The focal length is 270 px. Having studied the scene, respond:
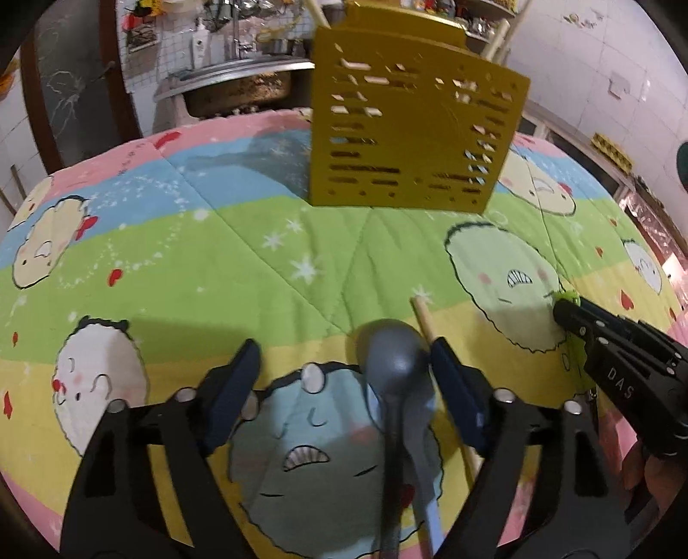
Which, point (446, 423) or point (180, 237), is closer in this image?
point (446, 423)

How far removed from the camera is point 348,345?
12.9cm

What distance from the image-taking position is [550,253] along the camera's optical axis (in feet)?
0.60

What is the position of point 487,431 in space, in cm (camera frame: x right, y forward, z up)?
(4.4, 6.2, -4.8)

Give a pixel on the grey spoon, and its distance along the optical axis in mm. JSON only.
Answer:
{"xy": [394, 357], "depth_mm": 112}

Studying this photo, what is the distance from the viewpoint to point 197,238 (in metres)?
0.16

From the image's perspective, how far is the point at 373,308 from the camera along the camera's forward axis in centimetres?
14.2

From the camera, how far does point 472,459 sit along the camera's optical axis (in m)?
0.09

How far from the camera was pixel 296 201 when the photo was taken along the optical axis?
0.631 ft

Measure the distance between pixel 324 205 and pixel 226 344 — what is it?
0.12 meters

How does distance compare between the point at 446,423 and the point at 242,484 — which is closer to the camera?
the point at 242,484

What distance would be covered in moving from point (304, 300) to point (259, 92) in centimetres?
100.5

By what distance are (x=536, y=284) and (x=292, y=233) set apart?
18.2 centimetres

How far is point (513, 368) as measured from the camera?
4.85 inches

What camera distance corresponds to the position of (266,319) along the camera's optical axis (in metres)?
0.13

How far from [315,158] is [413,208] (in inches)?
3.38

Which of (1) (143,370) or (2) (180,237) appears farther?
(2) (180,237)

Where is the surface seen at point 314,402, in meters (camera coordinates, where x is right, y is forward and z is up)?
(-0.014, 0.111, -0.058)
